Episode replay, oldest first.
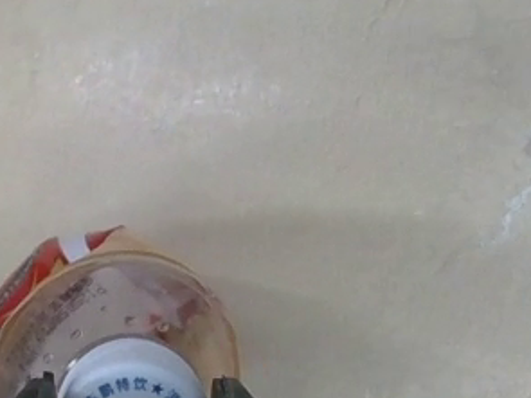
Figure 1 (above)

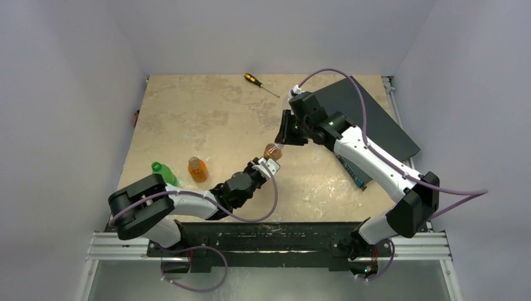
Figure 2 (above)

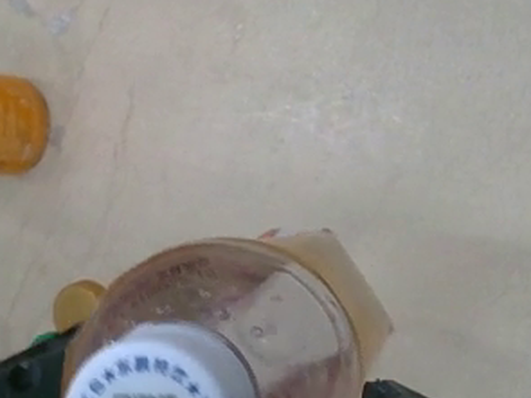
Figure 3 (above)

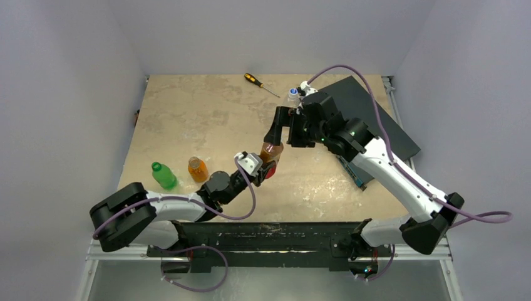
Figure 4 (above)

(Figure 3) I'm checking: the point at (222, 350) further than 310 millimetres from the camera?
Nope.

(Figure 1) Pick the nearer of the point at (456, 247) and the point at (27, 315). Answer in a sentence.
The point at (27, 315) is closer.

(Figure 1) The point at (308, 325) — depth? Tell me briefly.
Close to 348 millimetres.

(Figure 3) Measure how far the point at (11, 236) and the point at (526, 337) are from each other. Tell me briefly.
Straight line: 310 millimetres.

